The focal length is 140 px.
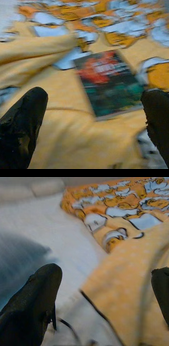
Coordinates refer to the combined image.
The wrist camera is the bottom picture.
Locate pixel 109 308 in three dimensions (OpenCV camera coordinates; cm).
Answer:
(4.8, 9.1, 27.8)

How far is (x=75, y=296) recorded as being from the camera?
0.30 m

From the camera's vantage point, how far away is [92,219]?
0.54 m

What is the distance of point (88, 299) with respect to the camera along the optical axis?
0.964 feet

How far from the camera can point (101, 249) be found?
468mm

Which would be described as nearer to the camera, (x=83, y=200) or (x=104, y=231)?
(x=104, y=231)

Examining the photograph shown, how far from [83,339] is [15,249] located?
0.850ft

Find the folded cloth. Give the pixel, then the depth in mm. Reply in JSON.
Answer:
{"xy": [132, 293], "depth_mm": 259}

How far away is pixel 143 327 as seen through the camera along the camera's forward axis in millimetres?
264

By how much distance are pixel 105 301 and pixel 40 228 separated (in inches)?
22.16

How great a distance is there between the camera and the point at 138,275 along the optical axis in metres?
0.27

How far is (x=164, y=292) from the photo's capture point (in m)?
0.08

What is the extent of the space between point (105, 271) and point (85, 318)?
0.336ft

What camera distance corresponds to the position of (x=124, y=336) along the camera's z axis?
0.26 metres

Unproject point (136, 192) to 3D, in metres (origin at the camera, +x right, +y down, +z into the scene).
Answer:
(0.302, -0.400, 0.811)

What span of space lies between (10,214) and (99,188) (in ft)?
2.18

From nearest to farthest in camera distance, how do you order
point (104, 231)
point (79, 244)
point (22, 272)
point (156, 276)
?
1. point (156, 276)
2. point (22, 272)
3. point (104, 231)
4. point (79, 244)

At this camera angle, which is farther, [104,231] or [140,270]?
[104,231]
